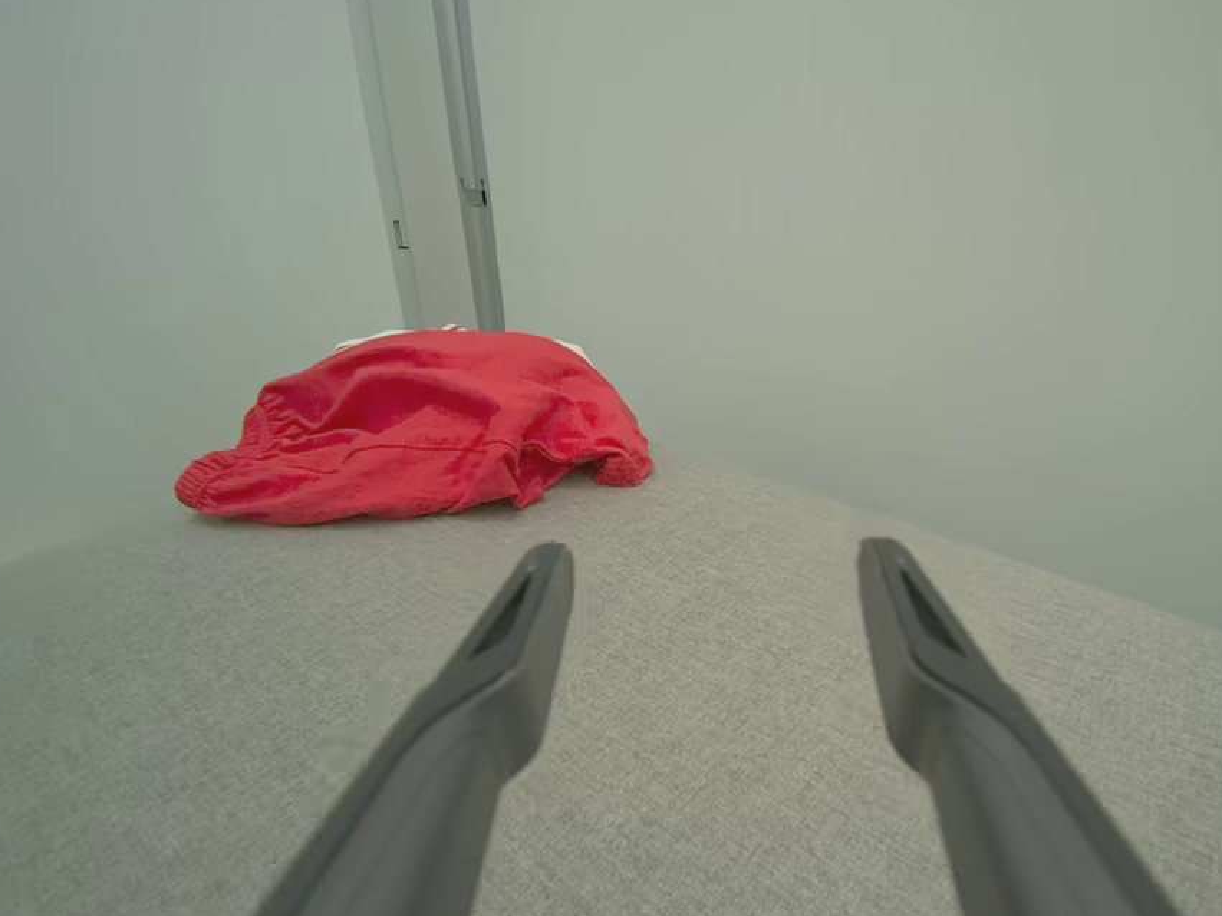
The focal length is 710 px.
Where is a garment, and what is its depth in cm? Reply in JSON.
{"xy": [418, 421], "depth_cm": 41.7}
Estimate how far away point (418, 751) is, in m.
0.07
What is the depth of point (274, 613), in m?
0.33
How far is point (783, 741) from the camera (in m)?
0.25
